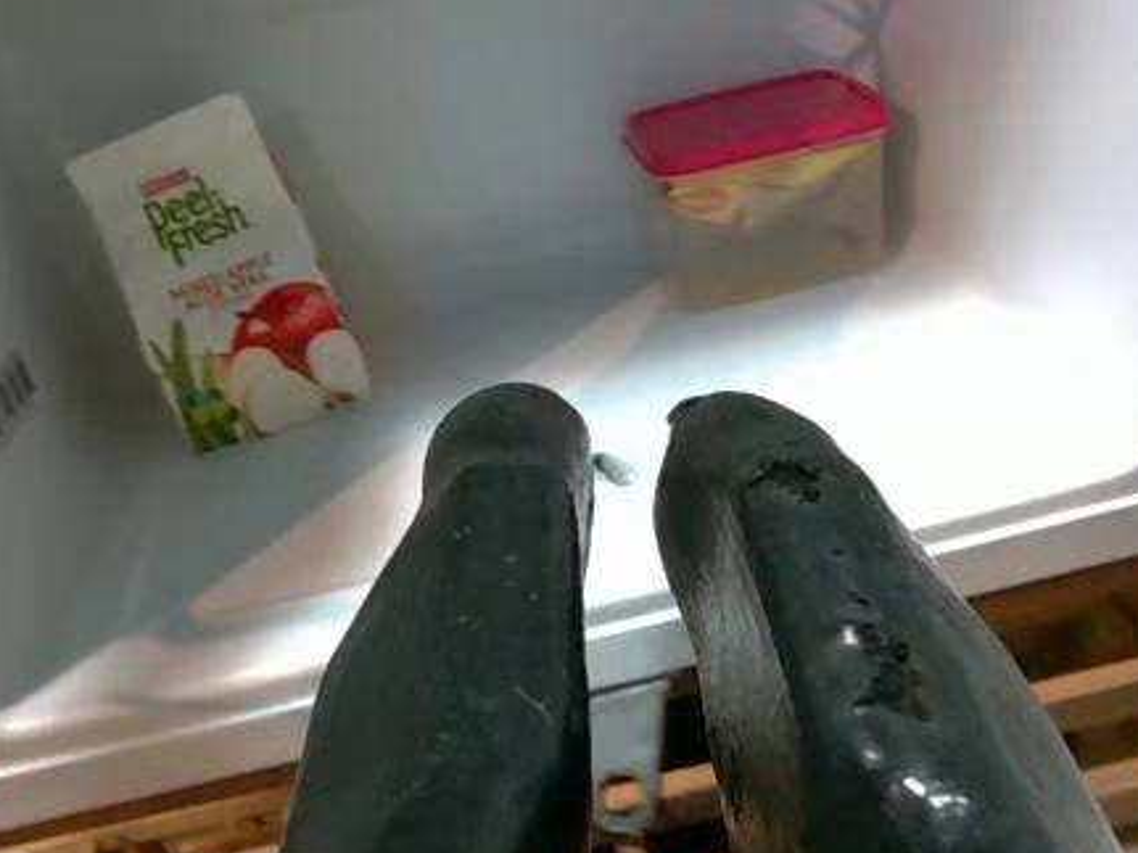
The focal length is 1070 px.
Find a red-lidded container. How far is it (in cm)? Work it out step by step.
Position in the image: (767, 170)
Edges: (658, 212), (882, 162)
Size in pixels = √((882 − 658)² + (212 − 162)²) = 230 px
Actual size ≈ 9.2 cm
Depth = focal length × actual size ÷ size in pixels = 1070 × 9.2 ÷ 230 = 42.8 cm
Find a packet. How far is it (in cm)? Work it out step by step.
Position in the image: (252, 347)
Edges: (152, 128), (286, 427)
Size in pixels = √((286 − 152)² + (427 − 128)²) = 328 px
Actual size ≈ 12.4 cm
Depth = focal length × actual size ÷ size in pixels = 1070 × 12.4 ÷ 328 = 40.5 cm
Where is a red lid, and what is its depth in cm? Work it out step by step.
Position in the image: (814, 109)
Edges: (633, 147), (881, 95)
Size in pixels = √((881 − 633)² + (147 − 95)²) = 253 px
Actual size ≈ 10.2 cm
Depth = focal length × actual size ÷ size in pixels = 1070 × 10.2 ÷ 253 = 43.1 cm
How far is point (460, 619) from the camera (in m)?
0.064
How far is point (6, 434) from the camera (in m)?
0.370
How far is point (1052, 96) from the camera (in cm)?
32.7
